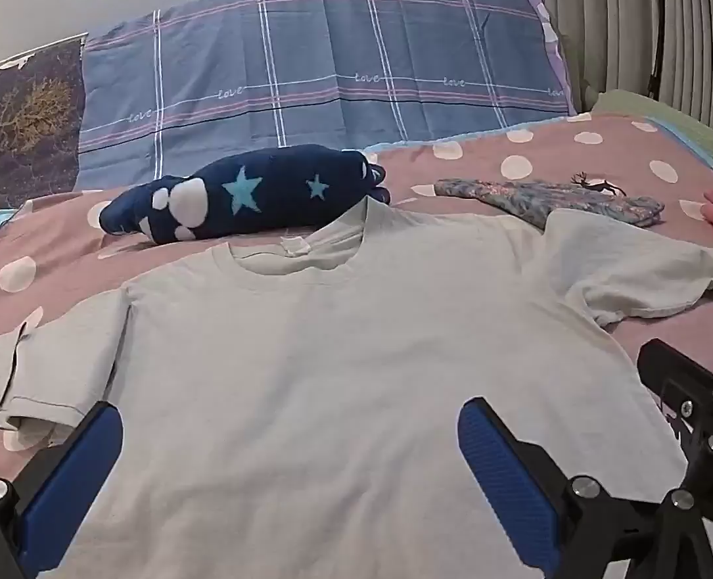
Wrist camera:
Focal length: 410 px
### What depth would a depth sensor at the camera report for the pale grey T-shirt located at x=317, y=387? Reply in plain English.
Roughly 28.0 centimeters.

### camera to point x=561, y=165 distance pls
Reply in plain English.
I'd say 70.7 centimeters.

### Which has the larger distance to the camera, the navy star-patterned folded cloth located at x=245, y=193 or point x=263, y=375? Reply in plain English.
The navy star-patterned folded cloth located at x=245, y=193 lies farther out.

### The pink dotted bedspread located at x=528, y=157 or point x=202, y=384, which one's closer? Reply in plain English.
I'd say point x=202, y=384.

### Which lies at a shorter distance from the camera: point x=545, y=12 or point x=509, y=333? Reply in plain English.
Point x=509, y=333 sits closer.

